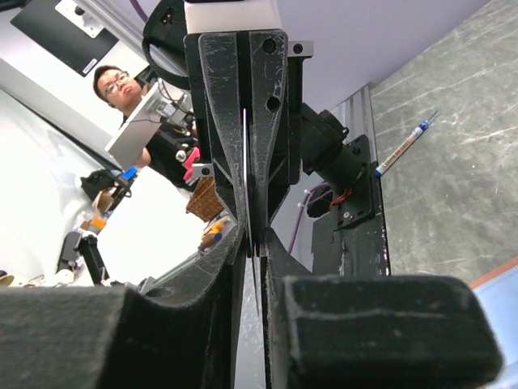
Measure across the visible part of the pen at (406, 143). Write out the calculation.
Real size ≈ 13.3 cm
Edge pixels: (375, 176), (437, 111)
Size in pixels = sqrt((437 - 375)^2 + (176 - 111)^2) = 90 px
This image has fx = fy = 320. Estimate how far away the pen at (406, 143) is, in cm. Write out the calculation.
Distance = focal length * real size / size in pixels = 320 * 13.3 / 90 = 47.3 cm
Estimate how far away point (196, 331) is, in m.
0.051
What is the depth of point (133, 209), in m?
2.579
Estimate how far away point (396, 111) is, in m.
0.556
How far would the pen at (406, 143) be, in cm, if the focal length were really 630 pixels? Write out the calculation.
Distance = focal length * real size / size in pixels = 630 * 13.3 / 90 = 93.1 cm
